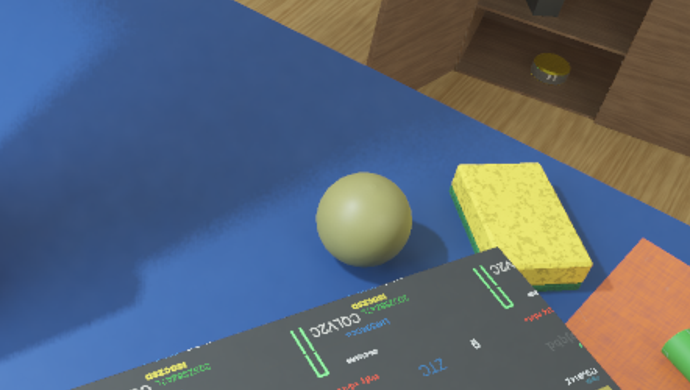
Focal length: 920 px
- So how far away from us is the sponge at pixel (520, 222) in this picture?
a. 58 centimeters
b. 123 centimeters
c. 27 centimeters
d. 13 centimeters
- a
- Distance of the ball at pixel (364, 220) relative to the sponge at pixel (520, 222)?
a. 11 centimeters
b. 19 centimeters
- a
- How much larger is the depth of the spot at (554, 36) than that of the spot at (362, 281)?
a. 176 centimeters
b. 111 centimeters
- a
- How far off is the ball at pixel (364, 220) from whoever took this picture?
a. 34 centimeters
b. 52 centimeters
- b
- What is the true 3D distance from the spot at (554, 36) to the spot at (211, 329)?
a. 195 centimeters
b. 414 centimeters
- a
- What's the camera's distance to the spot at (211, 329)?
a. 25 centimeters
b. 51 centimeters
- b
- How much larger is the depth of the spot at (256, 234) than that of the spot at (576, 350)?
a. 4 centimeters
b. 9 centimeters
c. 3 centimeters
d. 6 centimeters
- b
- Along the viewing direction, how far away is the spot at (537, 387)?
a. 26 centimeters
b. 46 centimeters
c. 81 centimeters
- b
